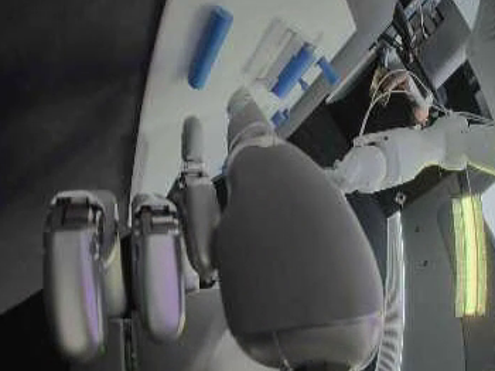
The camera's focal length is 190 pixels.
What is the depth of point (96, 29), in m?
0.071
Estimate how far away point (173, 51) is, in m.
0.112
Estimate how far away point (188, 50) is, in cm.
12.0
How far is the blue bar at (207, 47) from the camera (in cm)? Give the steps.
Physical span ≈ 4.9 cm
Opposite edges: (191, 87), (224, 9)
Apparent span = √((224 - 191)² + (87 - 9)²) = 85 px
Depth = focal length × physical span / apparent span = 190 × 4.9 / 85 = 11.0 cm
